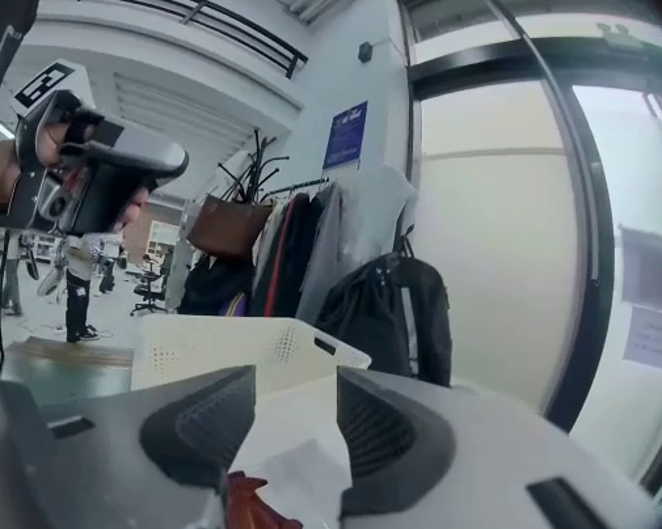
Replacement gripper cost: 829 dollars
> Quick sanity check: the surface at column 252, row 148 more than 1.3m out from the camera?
Yes
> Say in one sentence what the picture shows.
The picture shows a wide-angle view past a gripper's dark fingers towards a white basket, with coats and bags hanging behind it in a large indoor space.
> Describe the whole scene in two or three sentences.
A gripper with two dark, ridged fingers is in the foreground, with a white plastic basket and a reddish-brown object near them. Behind the basket are a rack of hanging clothes, a brown bag and a black backpack, next to a large dark-framed door or window. On the left, a hand holds a grey and black device, and a person stands in the background of the bright, high-ceilinged room.
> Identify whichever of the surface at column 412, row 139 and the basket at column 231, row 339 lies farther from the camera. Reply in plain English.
Of the surface at column 412, row 139 and the basket at column 231, row 339, the one sitting further away is the surface at column 412, row 139.
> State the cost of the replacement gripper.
The replacement gripper costs 829 dollars.
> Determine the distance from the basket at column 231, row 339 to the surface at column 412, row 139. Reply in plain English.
A straight line from the basket at column 231, row 339 to the surface at column 412, row 139 would be 1.39m long.
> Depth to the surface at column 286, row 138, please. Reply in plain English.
The surface at column 286, row 138 is at a depth of 1.71m.
